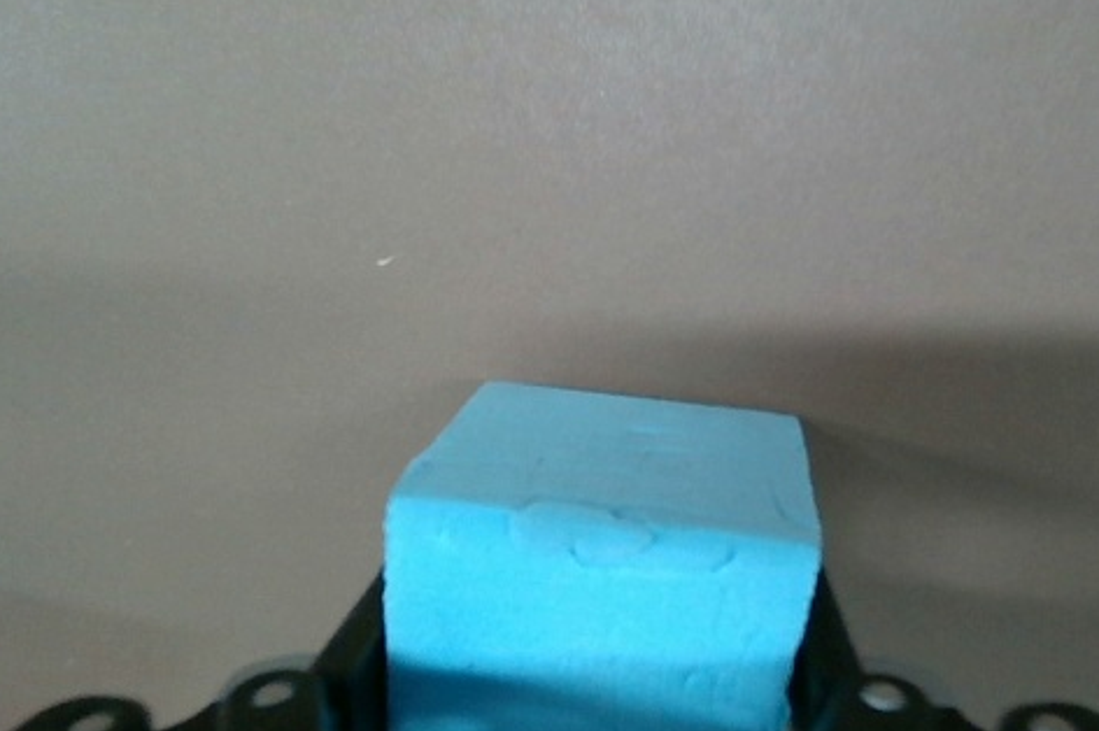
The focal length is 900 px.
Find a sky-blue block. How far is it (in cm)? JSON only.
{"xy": [604, 555], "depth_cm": 12.5}
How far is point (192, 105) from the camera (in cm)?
20.0
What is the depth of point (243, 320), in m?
0.202
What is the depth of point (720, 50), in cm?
17.6
